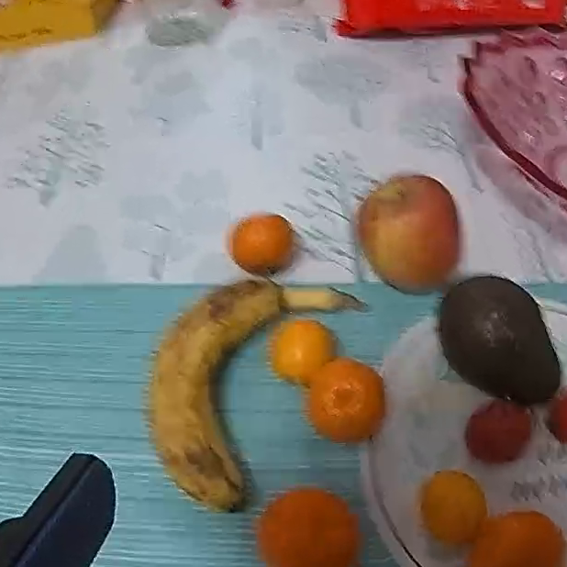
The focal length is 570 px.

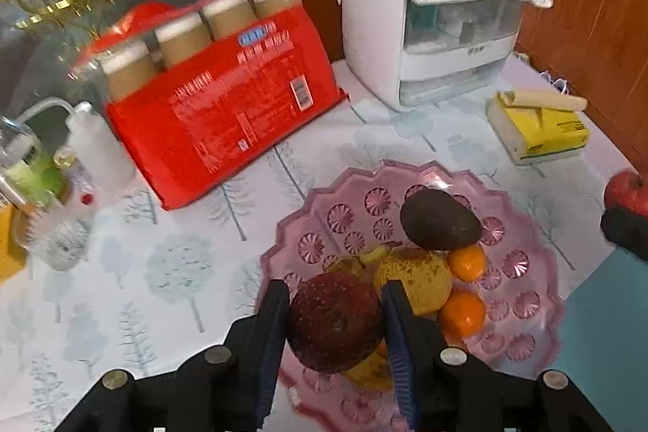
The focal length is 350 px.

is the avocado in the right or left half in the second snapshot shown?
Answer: right
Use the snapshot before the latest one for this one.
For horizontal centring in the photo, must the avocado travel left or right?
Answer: left
